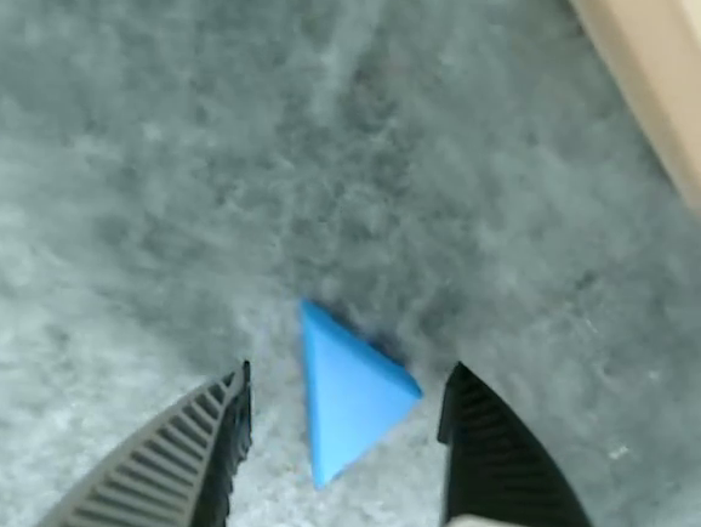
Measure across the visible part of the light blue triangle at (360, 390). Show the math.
Actual size ≈ 2.4 cm
Edge pixels: (307, 394), (419, 387)
Size in the image = √((419 - 307)² + (394 - 387)²) = 112 px
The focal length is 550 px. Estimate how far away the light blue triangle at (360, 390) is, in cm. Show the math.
Depth = focal length · actual size / size in the image = 550 · 2.4 / 112 = 11.8 cm
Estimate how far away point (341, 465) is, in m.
0.126
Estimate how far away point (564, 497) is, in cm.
8.2
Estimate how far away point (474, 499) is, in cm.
8.2
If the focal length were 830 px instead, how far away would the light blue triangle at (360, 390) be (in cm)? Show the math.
Depth = focal length · actual size / size in the image = 830 · 2.4 / 112 = 17.8 cm
